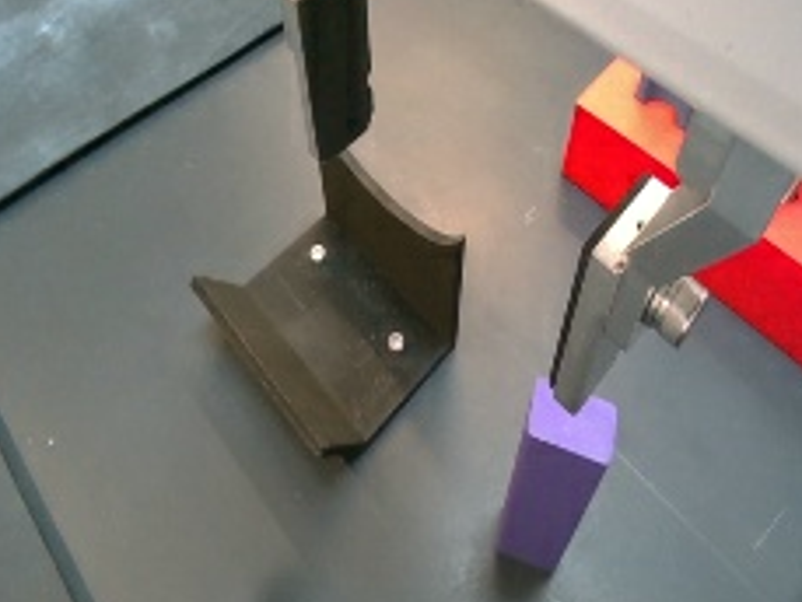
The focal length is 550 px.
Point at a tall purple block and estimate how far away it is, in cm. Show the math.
Location: (562, 456)
Endpoints: (516, 466), (594, 488)
Size in the image = √((594 − 516)² + (488 − 466)²) = 81 px
Actual size ≈ 3.1 cm
Distance = focal length × actual size / size in the image = 550 × 3.1 / 81 = 21.0 cm
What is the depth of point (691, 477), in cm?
30.8
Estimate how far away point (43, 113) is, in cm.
40.3
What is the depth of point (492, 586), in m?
0.281
